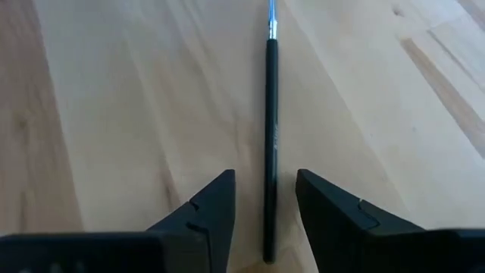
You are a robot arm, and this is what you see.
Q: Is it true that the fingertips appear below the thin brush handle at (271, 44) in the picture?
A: yes
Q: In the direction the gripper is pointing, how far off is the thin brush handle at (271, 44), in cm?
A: ~4.1 cm
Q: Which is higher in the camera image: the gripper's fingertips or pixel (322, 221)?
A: the gripper's fingertips
